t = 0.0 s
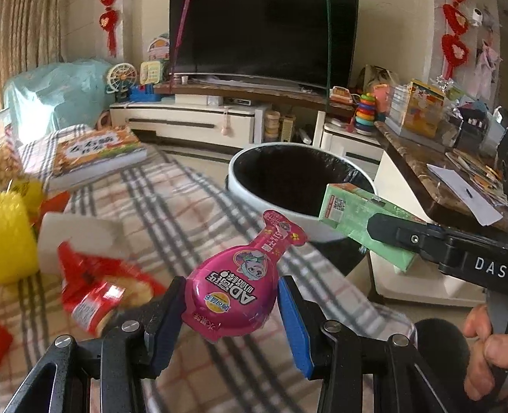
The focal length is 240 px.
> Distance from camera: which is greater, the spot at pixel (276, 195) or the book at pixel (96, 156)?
The spot at pixel (276, 195)
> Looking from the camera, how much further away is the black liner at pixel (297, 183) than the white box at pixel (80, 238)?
25.7 cm
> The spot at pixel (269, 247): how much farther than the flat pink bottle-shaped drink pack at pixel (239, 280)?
3.3 cm
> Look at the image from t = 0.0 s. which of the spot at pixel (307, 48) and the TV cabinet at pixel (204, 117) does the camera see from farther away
The TV cabinet at pixel (204, 117)
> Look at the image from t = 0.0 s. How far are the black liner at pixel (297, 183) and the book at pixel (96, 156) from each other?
33.6 cm
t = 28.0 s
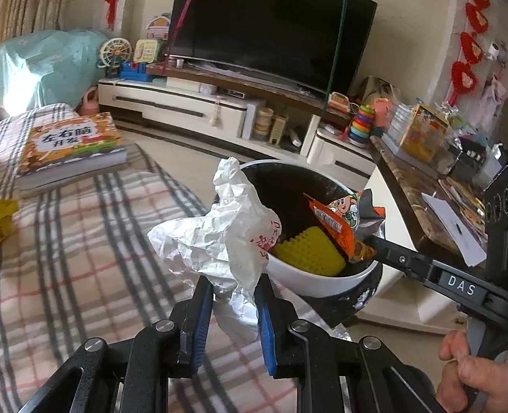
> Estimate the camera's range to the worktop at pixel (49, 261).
14.9 cm
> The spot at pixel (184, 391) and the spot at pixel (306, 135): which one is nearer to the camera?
The spot at pixel (184, 391)
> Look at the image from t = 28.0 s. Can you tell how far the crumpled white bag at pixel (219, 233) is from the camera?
9.9 cm
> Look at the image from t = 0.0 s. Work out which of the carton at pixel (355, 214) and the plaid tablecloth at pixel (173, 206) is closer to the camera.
The carton
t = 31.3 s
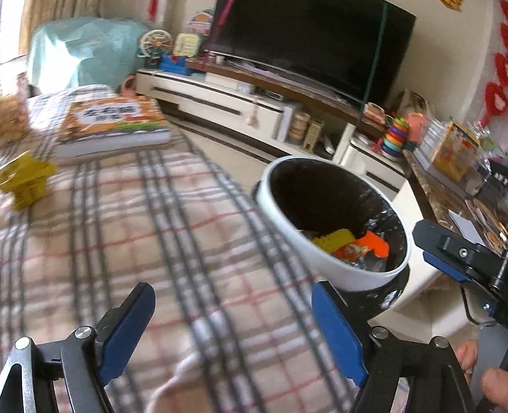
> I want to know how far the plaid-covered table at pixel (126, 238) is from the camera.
17.8 cm
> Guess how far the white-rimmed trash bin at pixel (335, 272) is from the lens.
19.1 cm
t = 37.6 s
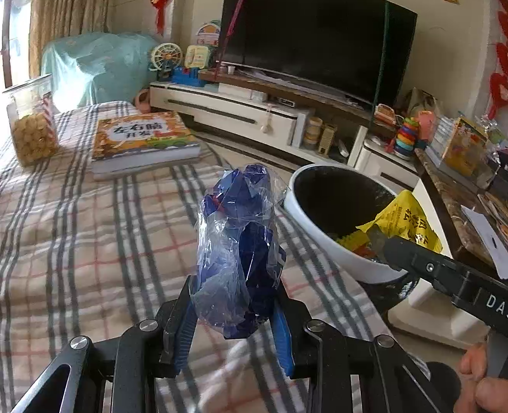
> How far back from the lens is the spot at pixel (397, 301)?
22.2 cm
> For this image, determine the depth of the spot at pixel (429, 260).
11.1 cm
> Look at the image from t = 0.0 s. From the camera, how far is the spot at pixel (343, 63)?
114.5 cm
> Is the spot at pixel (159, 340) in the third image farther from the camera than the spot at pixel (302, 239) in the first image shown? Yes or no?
No
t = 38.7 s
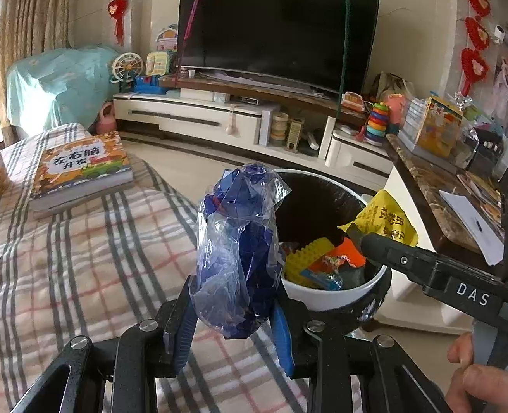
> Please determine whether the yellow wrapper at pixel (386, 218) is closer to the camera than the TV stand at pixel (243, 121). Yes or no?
Yes
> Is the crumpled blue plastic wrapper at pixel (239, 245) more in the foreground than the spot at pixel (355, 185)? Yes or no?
Yes
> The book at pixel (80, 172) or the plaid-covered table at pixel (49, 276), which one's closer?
The plaid-covered table
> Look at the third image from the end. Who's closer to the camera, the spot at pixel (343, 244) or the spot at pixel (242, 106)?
The spot at pixel (343, 244)
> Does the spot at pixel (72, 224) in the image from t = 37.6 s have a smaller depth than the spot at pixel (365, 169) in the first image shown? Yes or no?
Yes
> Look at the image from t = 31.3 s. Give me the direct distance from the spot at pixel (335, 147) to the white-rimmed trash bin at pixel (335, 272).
135.3 cm
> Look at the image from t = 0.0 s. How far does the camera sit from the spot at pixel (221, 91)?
130.9 cm
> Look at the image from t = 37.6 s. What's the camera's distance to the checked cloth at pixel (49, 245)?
17.5 cm
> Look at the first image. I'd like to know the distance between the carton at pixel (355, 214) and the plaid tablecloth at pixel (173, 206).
18.0 cm
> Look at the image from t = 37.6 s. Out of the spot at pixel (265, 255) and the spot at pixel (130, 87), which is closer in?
The spot at pixel (265, 255)
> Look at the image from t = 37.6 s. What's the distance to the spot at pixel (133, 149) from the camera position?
30.0 cm
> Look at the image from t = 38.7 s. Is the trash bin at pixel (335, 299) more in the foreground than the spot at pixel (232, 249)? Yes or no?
No
